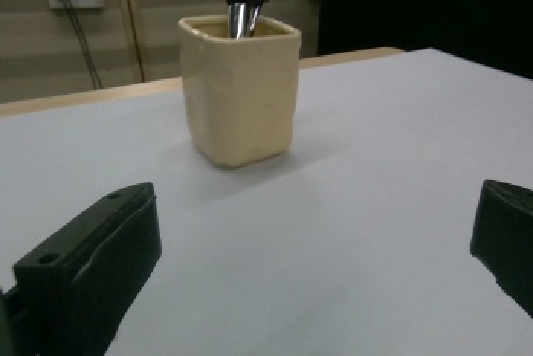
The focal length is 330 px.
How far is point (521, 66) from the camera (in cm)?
96.6
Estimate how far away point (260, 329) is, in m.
0.173
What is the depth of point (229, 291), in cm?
19.1
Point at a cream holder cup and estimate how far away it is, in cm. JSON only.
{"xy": [239, 71], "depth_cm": 23.6}
